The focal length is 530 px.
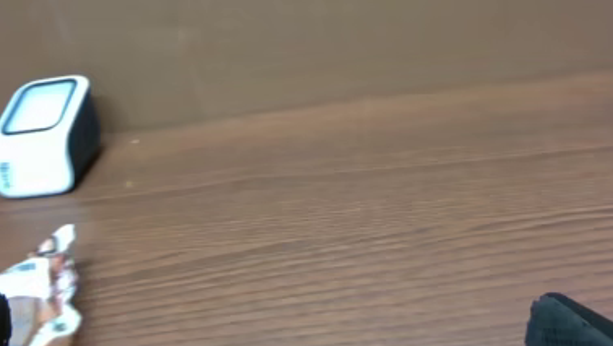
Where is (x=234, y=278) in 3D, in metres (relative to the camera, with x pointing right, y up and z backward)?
(-0.054, -0.077, -0.394)

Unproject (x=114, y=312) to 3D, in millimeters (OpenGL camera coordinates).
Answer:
(-138, -99, -379)

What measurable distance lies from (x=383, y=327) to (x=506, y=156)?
0.22 metres

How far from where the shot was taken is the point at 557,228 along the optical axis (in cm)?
39.1

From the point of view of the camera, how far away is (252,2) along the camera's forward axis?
57.7cm

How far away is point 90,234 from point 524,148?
401 mm

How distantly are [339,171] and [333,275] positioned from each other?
0.468 feet

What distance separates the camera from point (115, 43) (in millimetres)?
607

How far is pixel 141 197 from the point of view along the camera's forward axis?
51.4cm

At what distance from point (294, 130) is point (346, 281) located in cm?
25.1

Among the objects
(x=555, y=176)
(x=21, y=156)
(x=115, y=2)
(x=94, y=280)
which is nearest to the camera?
(x=94, y=280)

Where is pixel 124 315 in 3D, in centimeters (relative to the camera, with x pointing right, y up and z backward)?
(-13.0, -10.1, -37.5)

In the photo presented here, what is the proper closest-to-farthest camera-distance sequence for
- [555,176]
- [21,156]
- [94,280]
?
[94,280]
[555,176]
[21,156]

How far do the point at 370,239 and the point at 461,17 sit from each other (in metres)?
0.31

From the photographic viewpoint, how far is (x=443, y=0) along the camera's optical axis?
22.49 inches

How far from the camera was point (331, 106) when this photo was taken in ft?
2.07

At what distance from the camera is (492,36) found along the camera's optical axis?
1.940 feet

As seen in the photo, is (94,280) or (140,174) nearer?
(94,280)

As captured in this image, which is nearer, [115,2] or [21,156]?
[21,156]

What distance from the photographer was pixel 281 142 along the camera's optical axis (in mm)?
571

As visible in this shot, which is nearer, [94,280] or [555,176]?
[94,280]

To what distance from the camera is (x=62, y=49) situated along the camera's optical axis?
615 mm

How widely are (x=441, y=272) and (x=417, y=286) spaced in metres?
0.02
